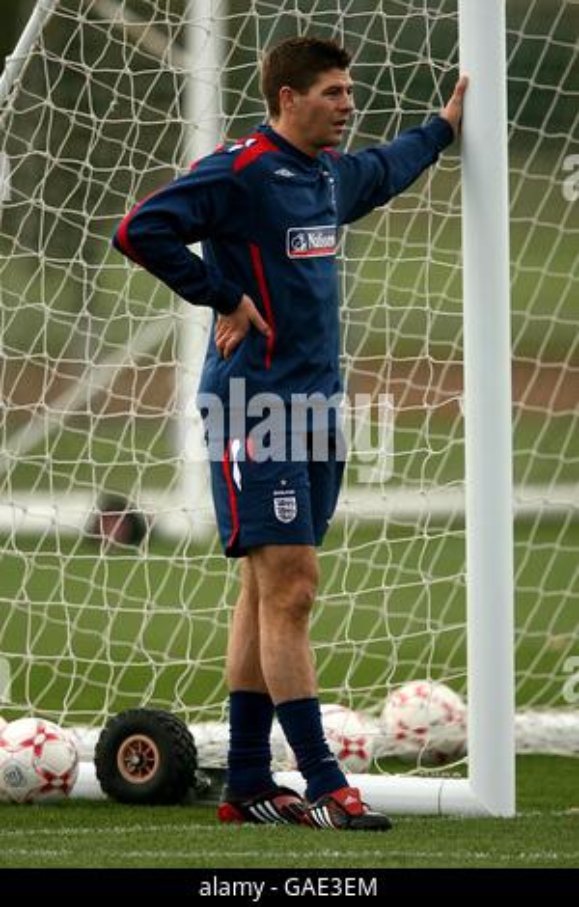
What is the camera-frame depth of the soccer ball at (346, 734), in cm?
1235.9
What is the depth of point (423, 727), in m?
12.84
